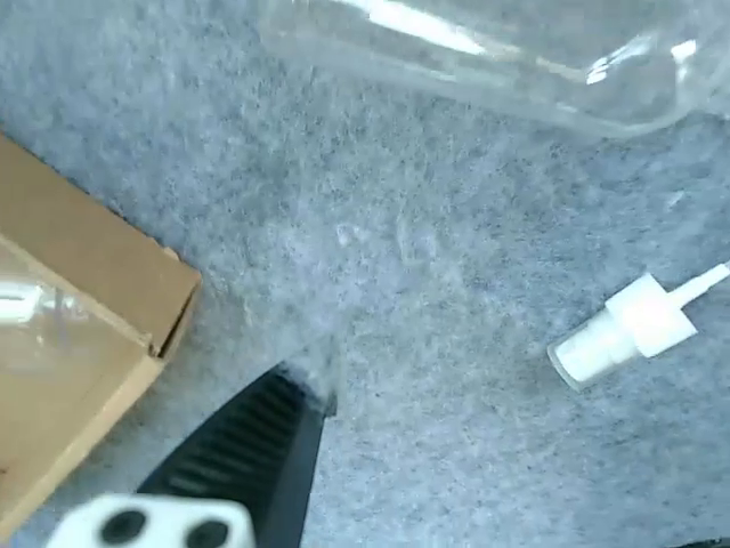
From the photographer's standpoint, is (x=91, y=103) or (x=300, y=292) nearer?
(x=91, y=103)

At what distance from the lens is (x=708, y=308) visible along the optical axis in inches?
6.70

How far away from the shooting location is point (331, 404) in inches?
4.63

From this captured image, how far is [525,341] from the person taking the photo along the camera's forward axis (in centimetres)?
18.1

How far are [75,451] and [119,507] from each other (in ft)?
0.340

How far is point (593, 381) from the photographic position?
0.173m

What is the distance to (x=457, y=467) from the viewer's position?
0.717 feet

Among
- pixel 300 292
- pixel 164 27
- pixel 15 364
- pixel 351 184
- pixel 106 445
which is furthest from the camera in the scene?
pixel 106 445

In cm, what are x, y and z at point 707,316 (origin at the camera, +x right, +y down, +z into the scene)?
(11.4, 1.4, 17.2)

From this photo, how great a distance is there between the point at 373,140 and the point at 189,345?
0.333ft

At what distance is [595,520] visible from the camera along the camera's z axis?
0.234 metres

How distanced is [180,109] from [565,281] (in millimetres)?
127

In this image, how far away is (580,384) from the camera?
173 millimetres

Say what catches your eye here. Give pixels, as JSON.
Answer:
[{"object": "clear bottle", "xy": [514, 56]}]

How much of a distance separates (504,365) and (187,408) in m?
0.125

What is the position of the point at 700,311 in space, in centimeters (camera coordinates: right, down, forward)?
(11.1, 1.2, 17.1)

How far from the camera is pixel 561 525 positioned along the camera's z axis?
0.237 meters
